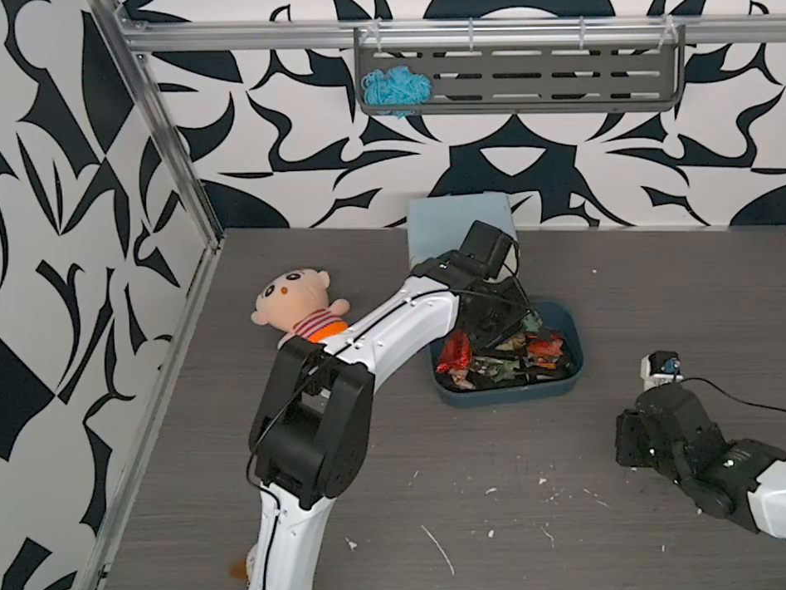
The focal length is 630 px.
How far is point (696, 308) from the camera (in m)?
1.120
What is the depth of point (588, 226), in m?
1.270
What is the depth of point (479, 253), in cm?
78.4
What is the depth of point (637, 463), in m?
0.787
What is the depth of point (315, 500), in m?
0.562
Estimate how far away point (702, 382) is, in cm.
77.4
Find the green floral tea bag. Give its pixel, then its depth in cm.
(512, 370), 96.9 cm
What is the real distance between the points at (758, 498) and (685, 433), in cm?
9.7
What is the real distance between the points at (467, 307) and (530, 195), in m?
0.536
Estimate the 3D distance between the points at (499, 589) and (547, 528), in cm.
10.4
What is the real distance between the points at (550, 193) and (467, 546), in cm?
66.3
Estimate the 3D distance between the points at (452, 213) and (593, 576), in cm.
57.5
